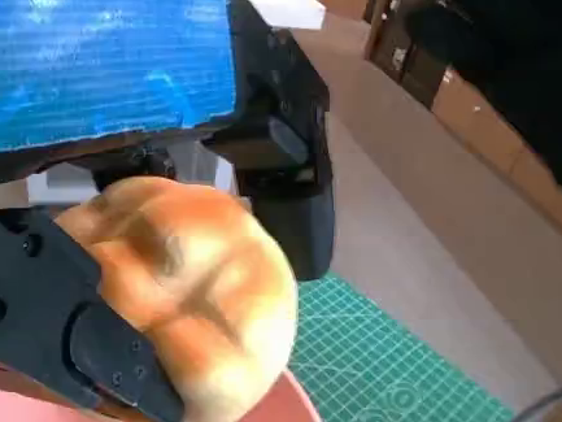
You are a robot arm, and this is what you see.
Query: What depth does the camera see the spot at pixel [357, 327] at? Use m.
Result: Its depth is about 0.404 m.
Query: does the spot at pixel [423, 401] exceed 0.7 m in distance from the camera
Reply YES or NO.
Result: NO
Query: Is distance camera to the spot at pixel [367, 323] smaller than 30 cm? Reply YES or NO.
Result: NO
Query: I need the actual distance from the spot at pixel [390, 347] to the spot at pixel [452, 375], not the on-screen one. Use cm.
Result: Roughly 4.6 cm.
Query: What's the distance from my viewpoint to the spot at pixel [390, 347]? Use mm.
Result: Its depth is about 393 mm.
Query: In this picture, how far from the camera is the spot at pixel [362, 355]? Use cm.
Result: 38.2 cm, roughly.
